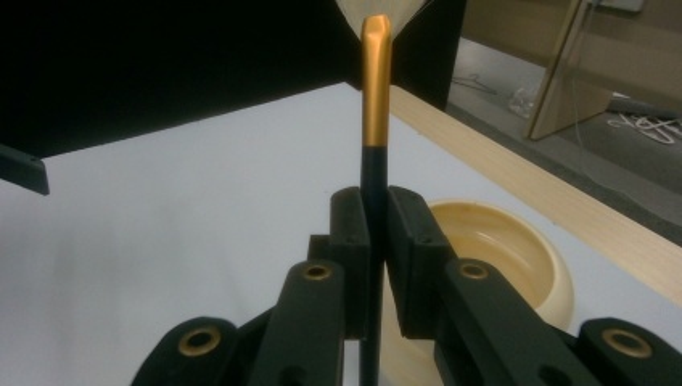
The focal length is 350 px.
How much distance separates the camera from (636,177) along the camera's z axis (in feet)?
4.825

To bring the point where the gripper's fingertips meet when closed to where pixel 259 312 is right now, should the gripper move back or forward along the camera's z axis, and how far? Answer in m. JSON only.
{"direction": "forward", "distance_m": 0.156}

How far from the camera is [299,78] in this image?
29.38 inches

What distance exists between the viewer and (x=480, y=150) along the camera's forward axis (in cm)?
46.8

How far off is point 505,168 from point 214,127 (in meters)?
0.391

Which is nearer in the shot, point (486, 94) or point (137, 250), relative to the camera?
point (137, 250)

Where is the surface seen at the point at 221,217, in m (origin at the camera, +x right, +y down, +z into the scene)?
(-0.118, 0.024, 0.349)

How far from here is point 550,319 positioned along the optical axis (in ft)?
0.514

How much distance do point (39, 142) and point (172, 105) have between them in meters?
0.192

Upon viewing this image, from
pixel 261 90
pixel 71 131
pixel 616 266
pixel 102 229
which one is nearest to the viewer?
pixel 616 266

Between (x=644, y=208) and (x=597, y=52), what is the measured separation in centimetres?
62.9

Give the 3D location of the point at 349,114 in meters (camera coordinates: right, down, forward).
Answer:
(0.015, -0.115, 0.506)

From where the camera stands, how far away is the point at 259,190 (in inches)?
14.96

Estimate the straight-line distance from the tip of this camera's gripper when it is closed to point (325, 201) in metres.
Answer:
0.253

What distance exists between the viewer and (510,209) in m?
0.347

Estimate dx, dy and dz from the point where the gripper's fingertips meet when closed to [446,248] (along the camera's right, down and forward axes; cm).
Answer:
(1.4, 0.4, -3.7)

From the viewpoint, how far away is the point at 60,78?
479 millimetres

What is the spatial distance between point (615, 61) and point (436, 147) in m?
1.335

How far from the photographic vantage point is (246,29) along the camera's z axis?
2.058 ft

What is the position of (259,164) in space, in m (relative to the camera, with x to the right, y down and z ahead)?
(-0.095, -0.035, 0.417)

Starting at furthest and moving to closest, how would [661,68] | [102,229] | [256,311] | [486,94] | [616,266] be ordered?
[486,94] → [661,68] → [102,229] → [616,266] → [256,311]

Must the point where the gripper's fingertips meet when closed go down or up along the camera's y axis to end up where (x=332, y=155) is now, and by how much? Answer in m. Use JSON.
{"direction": "up", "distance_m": 0.056}

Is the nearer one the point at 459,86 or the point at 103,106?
the point at 103,106

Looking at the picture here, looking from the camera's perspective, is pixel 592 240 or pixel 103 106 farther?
pixel 103 106

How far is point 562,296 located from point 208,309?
0.778 ft

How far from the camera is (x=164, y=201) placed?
1.212ft

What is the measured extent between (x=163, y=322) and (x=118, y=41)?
1.481 ft
